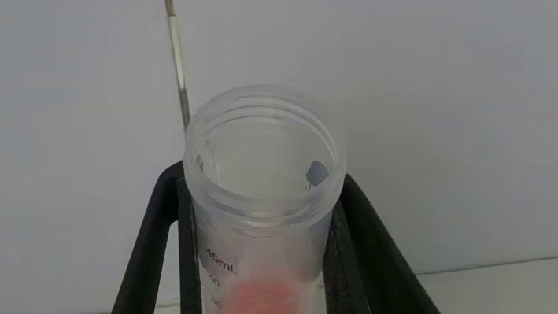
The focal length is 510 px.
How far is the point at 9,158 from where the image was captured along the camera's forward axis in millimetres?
310

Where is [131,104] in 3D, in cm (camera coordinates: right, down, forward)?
(-8.9, -3.2, 29.9)

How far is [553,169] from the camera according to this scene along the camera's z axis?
38.1 cm

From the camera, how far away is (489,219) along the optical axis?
405 millimetres

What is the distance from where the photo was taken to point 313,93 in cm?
31.3

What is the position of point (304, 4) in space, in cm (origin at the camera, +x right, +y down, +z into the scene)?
(1.2, -8.0, 27.9)

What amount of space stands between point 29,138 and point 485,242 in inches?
13.82

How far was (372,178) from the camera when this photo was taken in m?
0.362

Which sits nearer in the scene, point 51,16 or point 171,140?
point 51,16

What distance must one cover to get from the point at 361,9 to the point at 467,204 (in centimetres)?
18.2

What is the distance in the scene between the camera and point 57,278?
38.2cm

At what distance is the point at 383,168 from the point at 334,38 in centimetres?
10.5

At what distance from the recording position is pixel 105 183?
0.332m

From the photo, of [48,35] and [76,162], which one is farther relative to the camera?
[76,162]

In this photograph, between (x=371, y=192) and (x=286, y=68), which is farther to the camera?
(x=371, y=192)

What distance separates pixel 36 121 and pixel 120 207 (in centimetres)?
8.4

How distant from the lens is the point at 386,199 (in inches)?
14.83
